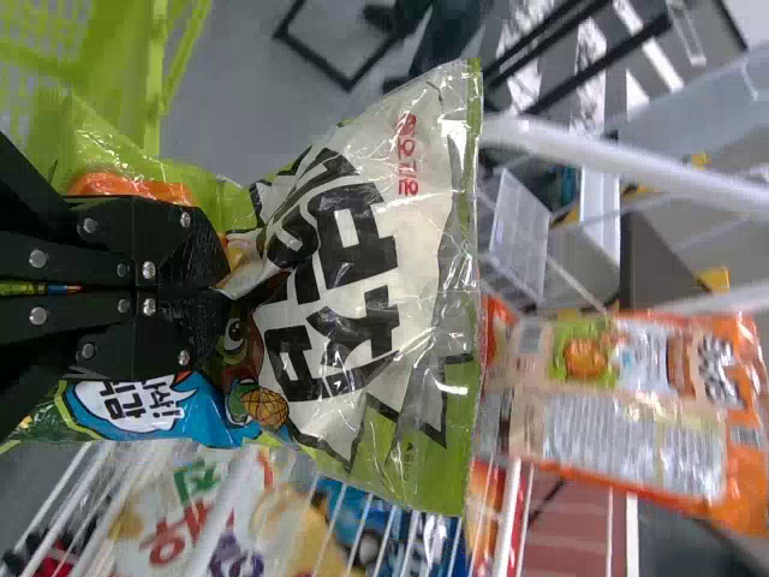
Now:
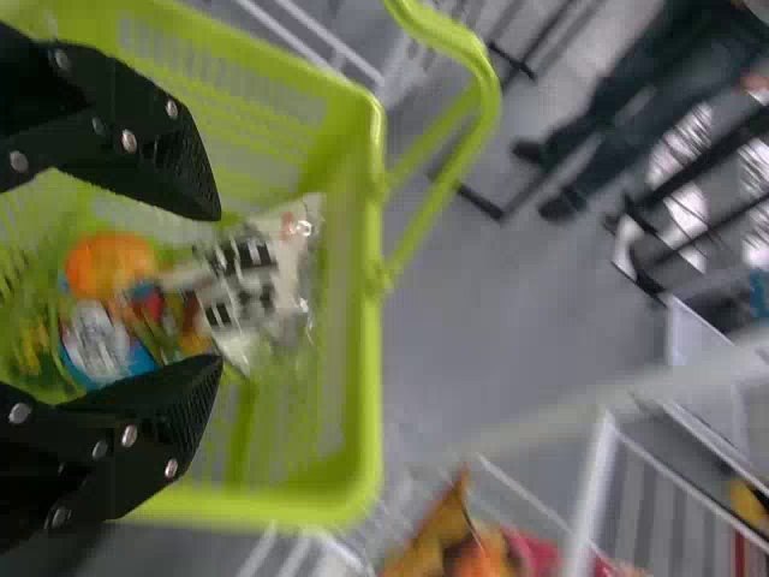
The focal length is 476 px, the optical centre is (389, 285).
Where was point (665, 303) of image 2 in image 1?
[495, 174]
